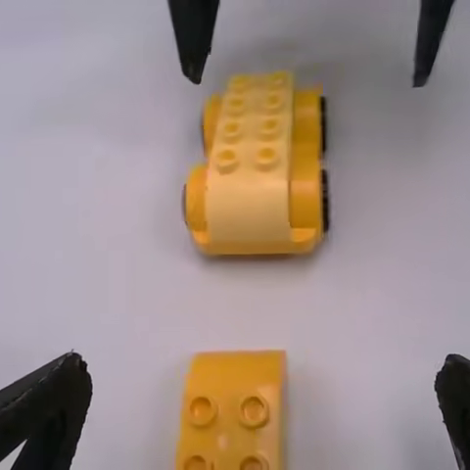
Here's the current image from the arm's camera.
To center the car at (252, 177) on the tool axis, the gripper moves 0.3cm left and 3.0cm up.
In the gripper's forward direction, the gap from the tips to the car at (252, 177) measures 6.9cm.
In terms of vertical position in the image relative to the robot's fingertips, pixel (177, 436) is further down.
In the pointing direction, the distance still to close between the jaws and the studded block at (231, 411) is 1.1cm.
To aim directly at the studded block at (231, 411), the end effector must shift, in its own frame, down.
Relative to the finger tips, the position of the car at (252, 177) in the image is higher.
